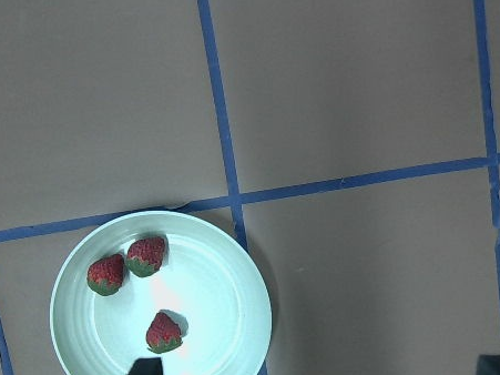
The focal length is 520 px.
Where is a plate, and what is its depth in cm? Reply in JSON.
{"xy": [207, 284], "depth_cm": 48.2}
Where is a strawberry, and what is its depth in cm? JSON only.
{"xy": [103, 279], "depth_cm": 45.2}
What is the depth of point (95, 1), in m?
0.450
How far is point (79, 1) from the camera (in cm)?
45.0
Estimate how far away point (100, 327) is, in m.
0.484
